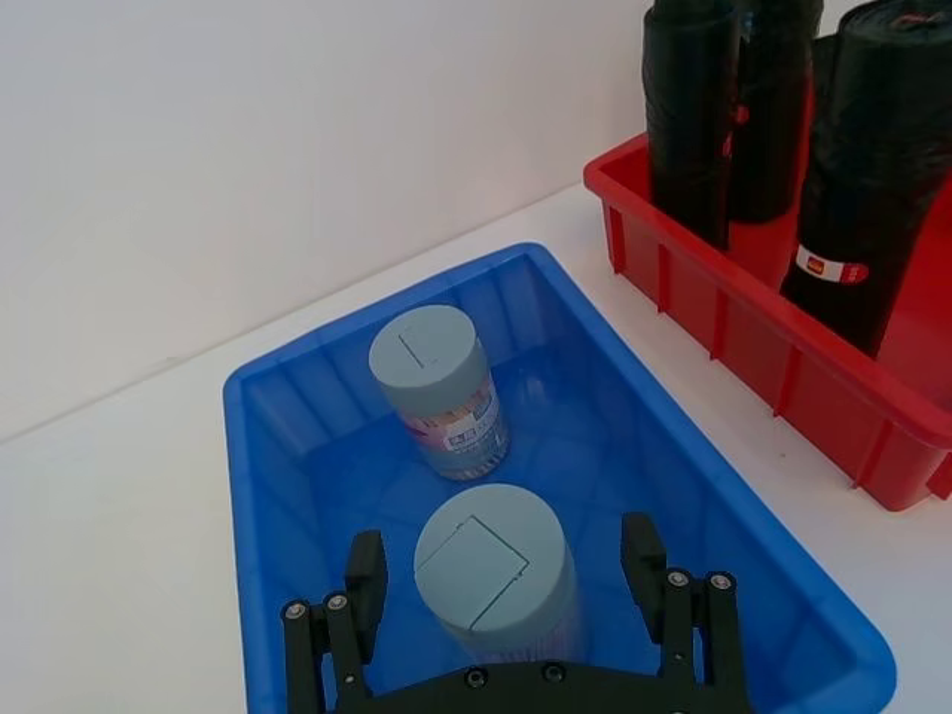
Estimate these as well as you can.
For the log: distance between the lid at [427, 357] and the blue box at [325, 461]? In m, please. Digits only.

0.116

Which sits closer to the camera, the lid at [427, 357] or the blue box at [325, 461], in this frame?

lid

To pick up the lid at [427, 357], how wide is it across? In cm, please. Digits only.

4.3

